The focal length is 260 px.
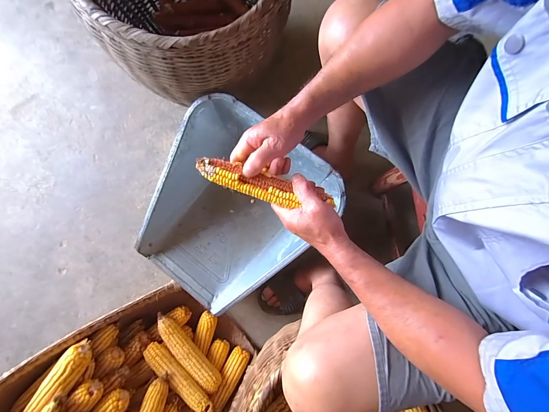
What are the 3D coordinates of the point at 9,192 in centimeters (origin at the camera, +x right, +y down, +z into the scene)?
(-82.4, -4.1, 81.0)

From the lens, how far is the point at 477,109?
0.28 m

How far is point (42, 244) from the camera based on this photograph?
0.78 m

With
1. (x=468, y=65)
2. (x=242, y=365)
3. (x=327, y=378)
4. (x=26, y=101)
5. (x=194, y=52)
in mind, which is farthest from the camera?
(x=26, y=101)

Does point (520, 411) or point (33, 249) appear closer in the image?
point (520, 411)

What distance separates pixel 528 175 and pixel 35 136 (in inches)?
46.48

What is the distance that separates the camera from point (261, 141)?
36.6cm

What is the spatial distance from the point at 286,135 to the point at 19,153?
957 mm

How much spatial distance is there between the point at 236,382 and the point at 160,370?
19.4 centimetres

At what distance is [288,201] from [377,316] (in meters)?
0.19

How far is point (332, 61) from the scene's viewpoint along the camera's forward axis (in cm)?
35.6

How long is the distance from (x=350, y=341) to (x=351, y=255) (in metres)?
0.11

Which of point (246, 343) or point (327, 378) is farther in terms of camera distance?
point (246, 343)

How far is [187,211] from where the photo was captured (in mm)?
757

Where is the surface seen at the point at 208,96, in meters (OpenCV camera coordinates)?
(-0.153, -0.254, 0.608)

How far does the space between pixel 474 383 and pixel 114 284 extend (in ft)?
2.78

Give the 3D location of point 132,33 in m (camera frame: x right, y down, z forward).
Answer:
(-0.259, -0.314, 0.475)

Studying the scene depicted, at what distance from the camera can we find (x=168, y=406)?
1.922 ft

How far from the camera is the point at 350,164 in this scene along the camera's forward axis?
0.85 metres

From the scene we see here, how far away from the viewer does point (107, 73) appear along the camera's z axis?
87.4 cm

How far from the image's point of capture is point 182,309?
700 millimetres

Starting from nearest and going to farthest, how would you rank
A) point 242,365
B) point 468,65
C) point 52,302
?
point 468,65
point 242,365
point 52,302

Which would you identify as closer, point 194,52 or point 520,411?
point 520,411
